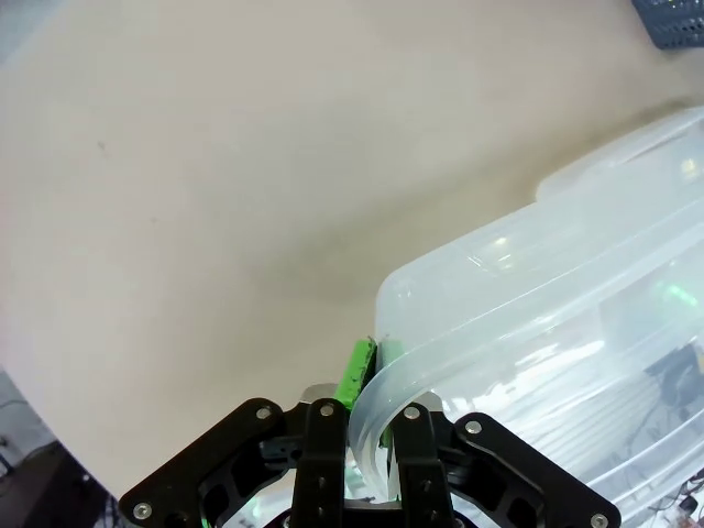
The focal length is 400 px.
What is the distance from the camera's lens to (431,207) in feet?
1.15

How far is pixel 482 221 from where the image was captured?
0.36 meters

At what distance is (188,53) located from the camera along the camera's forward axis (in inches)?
11.62

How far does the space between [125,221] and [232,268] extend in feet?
0.38

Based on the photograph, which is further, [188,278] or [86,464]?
[86,464]

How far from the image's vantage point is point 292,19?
0.29 meters

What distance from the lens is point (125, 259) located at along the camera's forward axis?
34.6 centimetres

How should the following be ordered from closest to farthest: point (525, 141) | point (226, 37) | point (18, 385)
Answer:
point (226, 37) → point (525, 141) → point (18, 385)

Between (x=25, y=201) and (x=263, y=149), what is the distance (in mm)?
272

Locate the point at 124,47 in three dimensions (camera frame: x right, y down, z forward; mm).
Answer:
(-210, -206, 286)

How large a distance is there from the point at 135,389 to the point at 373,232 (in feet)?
1.03

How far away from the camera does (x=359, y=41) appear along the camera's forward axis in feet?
0.99

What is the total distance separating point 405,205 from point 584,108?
213mm

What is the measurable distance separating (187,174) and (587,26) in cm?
42.2

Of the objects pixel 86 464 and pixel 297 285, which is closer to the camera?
pixel 297 285

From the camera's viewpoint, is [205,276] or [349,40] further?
[205,276]

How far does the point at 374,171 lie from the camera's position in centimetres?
33.8

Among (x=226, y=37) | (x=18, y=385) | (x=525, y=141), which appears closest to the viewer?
(x=226, y=37)

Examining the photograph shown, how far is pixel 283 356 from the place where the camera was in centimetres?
38.6

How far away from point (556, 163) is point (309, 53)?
251mm

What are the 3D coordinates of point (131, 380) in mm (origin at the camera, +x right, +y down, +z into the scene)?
(-245, 122, 385)

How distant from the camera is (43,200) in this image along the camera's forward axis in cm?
32.0

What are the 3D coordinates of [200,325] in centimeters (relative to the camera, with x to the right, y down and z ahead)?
(-14.8, 5.4, 37.1)
